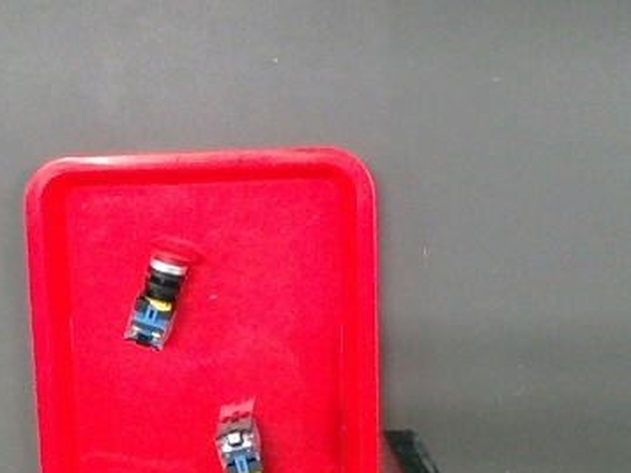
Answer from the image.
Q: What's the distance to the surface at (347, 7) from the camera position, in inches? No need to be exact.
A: ~21 inches
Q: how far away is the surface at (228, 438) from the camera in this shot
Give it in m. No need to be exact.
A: ~0.52 meters
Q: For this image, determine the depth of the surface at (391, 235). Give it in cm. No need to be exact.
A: ~55 centimeters
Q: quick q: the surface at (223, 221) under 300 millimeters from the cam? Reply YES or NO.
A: NO
